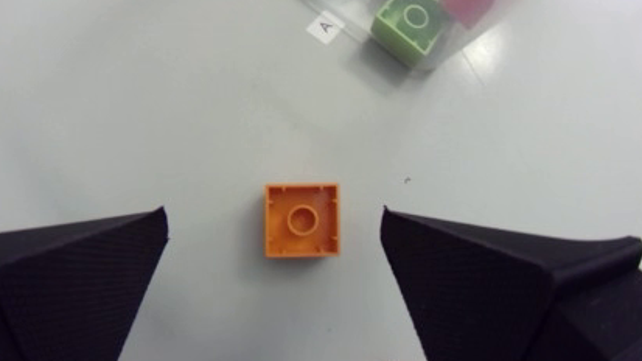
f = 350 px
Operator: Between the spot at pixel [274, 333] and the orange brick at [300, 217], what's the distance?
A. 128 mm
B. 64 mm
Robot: B
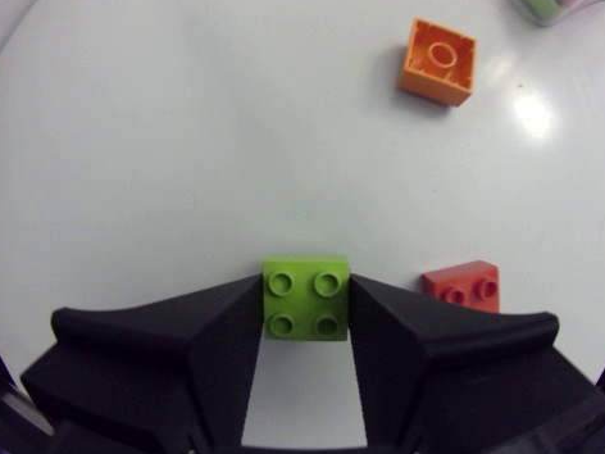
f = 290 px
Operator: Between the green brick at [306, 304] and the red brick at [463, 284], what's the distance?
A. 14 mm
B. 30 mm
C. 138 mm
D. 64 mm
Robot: D
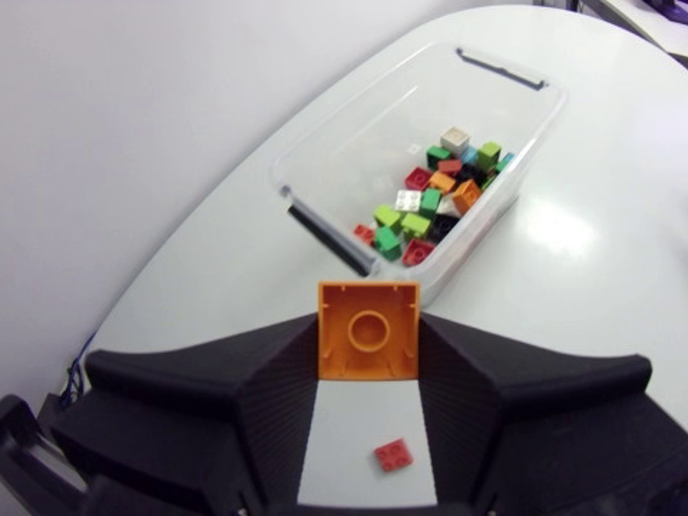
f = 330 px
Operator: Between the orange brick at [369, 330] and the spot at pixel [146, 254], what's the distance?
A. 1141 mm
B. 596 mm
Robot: B
